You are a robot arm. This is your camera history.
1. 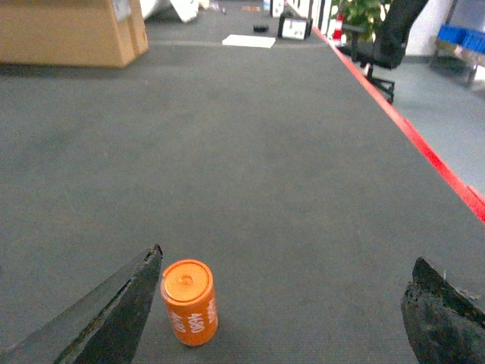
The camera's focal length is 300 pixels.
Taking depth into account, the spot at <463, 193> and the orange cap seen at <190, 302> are 492 mm apart.
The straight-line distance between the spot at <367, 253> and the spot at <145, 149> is 435 mm.
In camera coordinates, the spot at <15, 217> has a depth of 433 mm.
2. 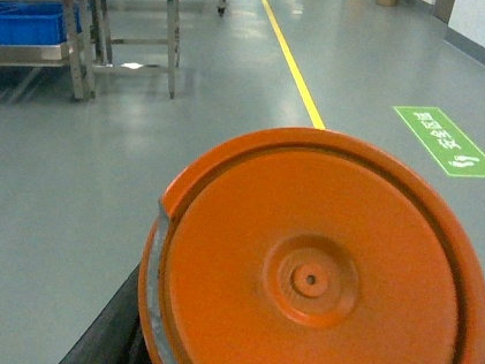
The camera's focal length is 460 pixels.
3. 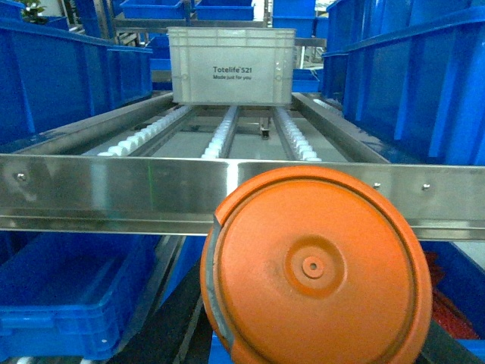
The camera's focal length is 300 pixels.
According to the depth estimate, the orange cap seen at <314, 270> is 64 mm from the camera.
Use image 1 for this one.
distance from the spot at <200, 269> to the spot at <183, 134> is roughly 431 mm
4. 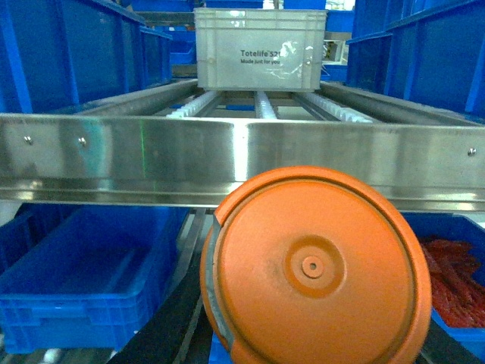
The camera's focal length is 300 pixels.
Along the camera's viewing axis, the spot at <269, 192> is 67 mm out.
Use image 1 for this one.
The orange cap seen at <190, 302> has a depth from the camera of 246 mm.
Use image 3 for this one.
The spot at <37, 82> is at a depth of 489 mm.
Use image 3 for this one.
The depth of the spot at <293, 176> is 67 mm.
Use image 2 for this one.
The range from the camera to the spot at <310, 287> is 69 mm.
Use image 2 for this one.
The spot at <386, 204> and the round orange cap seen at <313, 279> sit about 15 mm from each other.
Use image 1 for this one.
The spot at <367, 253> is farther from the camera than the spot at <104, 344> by 326 mm.
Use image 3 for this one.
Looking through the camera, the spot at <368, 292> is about 63 mm away.
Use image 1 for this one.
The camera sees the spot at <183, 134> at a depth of 647 mm.
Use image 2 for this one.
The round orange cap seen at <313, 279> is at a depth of 69 mm.
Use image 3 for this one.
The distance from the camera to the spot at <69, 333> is 650 mm.
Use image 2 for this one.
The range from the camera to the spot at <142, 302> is 69 mm.
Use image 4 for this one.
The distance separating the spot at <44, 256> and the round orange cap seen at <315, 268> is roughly 914 mm.
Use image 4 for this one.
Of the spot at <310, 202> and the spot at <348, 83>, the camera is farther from the spot at <348, 83>.
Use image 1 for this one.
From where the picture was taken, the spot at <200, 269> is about 270 mm away.
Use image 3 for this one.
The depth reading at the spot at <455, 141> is 342 mm.
